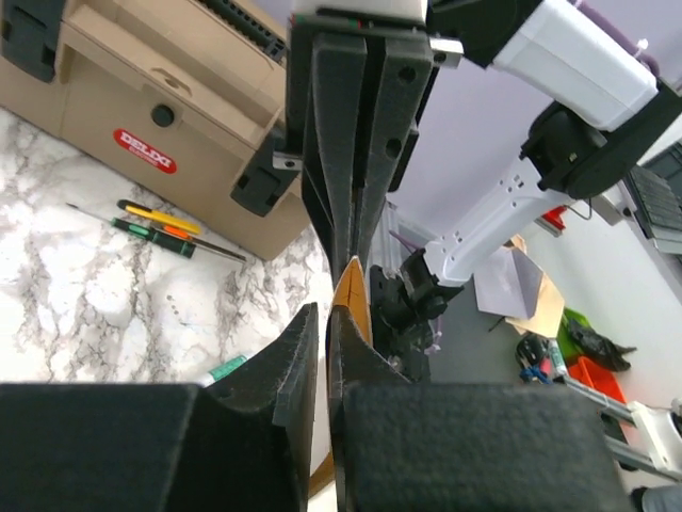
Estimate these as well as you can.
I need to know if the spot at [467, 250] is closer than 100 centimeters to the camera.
yep

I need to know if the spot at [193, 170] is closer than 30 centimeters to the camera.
nope

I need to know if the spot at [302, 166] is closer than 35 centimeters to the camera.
yep

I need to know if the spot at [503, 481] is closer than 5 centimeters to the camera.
yep

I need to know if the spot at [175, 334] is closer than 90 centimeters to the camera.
yep

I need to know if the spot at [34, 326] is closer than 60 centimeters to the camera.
yep

